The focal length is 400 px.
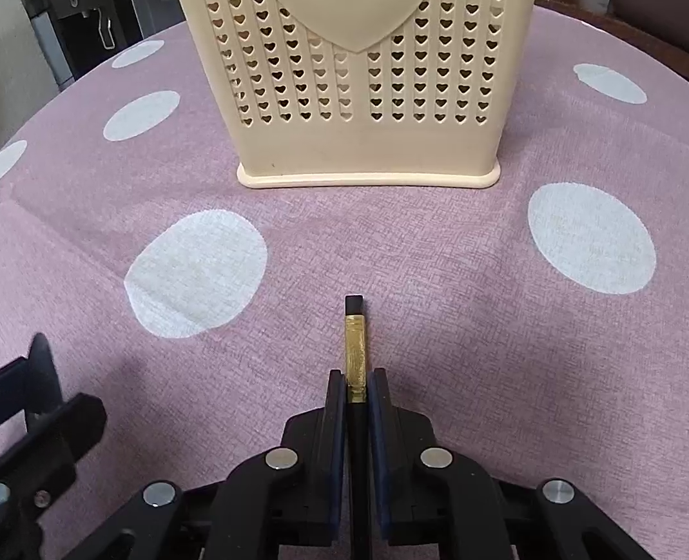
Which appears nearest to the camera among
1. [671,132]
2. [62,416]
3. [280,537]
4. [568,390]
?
[280,537]

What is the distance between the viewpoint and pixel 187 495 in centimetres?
7.0

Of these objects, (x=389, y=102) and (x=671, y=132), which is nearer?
(x=389, y=102)

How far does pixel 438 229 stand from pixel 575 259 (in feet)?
0.208

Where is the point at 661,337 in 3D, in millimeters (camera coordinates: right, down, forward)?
(132, 24, 125)

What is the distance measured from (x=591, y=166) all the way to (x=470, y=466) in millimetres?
189

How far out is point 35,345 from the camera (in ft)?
0.331

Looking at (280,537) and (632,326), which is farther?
(632,326)

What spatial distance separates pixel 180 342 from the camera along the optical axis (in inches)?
5.75

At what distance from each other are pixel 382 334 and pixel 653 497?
121mm

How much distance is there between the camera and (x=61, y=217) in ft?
0.669

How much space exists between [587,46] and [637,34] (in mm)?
205

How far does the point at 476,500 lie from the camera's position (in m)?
0.065

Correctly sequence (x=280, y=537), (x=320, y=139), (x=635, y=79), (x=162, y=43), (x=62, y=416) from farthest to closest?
(x=162, y=43) > (x=635, y=79) > (x=320, y=139) > (x=62, y=416) > (x=280, y=537)

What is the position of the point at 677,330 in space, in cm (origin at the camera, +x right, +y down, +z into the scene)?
(14.4, 2.2, 12.5)

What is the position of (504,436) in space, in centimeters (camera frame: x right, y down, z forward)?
(5.2, 5.1, 11.5)

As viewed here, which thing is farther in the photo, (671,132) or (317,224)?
(671,132)

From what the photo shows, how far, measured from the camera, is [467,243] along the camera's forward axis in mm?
161

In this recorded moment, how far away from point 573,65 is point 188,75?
1.105 feet

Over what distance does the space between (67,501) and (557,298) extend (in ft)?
0.696

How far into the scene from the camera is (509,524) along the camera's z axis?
0.065 metres

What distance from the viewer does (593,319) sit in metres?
0.134

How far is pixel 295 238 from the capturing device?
0.170m
